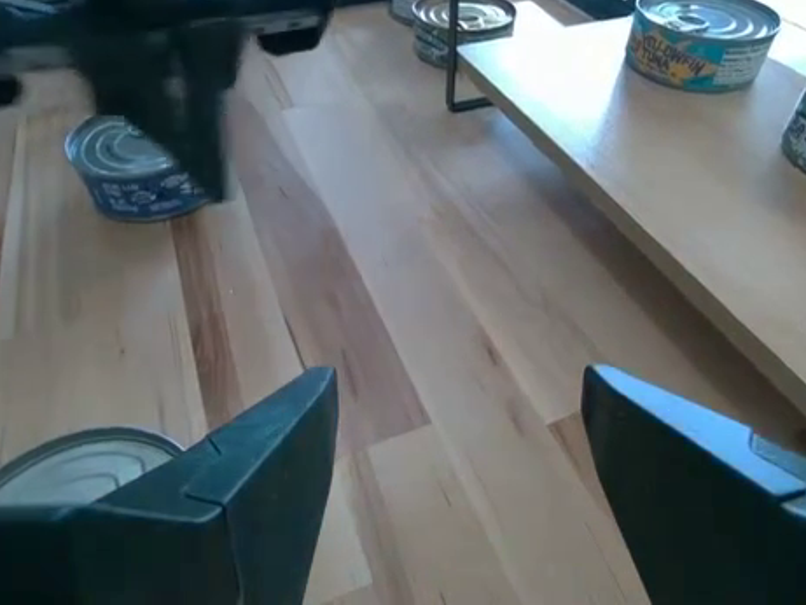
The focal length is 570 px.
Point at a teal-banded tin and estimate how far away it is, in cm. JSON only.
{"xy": [705, 30], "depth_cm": 33.2}
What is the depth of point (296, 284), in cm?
29.2
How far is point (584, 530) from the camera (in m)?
0.208
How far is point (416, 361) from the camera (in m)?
0.260
